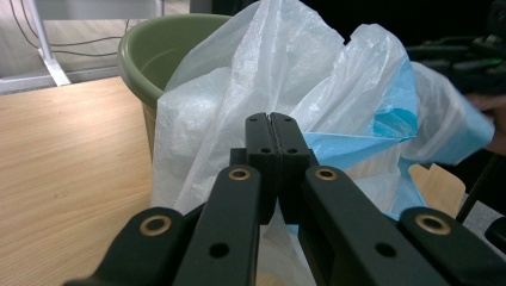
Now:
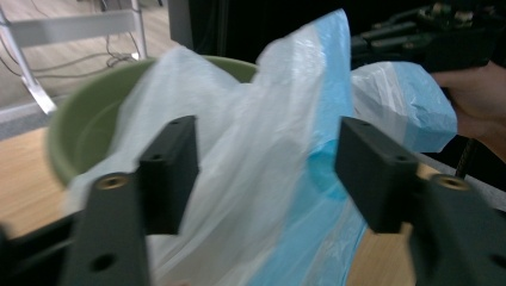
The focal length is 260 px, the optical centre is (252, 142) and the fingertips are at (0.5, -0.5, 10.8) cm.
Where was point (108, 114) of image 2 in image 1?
[157, 58]
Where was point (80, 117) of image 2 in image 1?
[140, 55]
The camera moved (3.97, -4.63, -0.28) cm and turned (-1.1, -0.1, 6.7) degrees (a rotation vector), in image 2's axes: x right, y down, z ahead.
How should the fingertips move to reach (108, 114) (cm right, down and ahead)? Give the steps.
Same point in image 1: (157, 58)
Lens distortion: small
With the camera's turn undone = (157, 58) rotated by (1.1, 0.1, -6.7) degrees = (147, 64)
Shift in y = 64 - 114 = -50 px
Pixels from centre = 64 - 142 = -78 px
Depth = (focal length · move down - pixels from centre · move ahead) / shift = (260 · (-4.63) - (-78) · (-0.28)) / (-50) = (-1203.8 - 21.84) / (-50) = -1225.64 / (-50) = 24.5 cm
Right of the camera ≈ -13.8 cm
Down from the camera ≈ -2.7 cm
From the fingertips = (right, down, depth) - fingertips = (-13.8, -2.7, 24.5) - (0.5, -0.5, 10.8) = (-14.3, -2.2, 13.7) cm
Between the fingers? no
